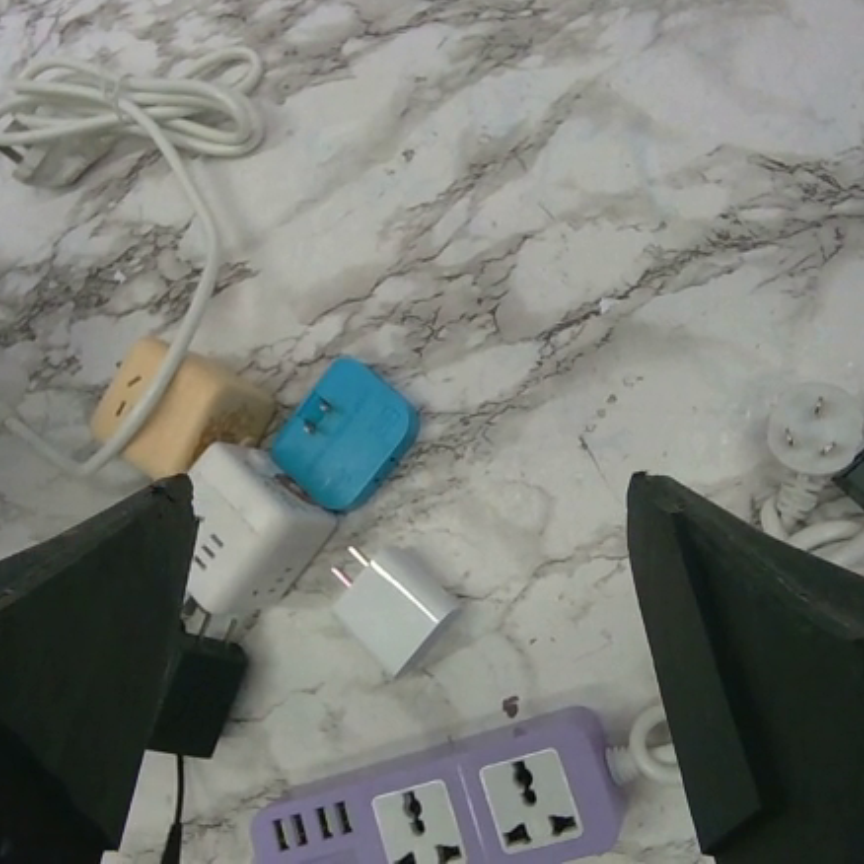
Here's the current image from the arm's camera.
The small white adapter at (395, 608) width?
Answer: Approx. 4 cm.
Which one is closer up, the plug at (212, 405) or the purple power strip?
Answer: The purple power strip.
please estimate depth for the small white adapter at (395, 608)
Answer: Approx. 34 cm.
